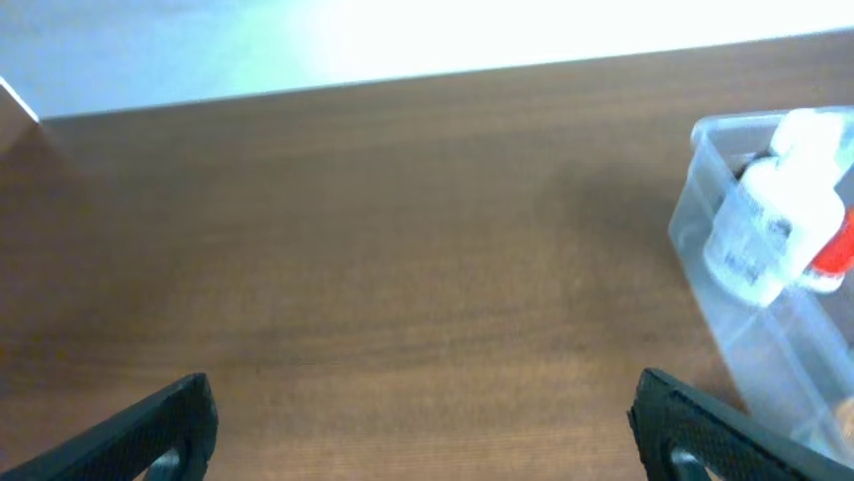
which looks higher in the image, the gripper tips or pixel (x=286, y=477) the gripper tips
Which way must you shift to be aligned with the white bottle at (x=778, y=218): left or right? right
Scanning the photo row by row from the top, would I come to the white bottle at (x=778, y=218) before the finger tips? yes
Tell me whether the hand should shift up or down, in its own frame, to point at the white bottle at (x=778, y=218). down
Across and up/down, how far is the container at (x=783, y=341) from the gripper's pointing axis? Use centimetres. right 20 and down 9
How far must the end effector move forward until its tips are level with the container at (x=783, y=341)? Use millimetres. 124
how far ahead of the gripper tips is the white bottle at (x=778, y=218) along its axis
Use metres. 0.18
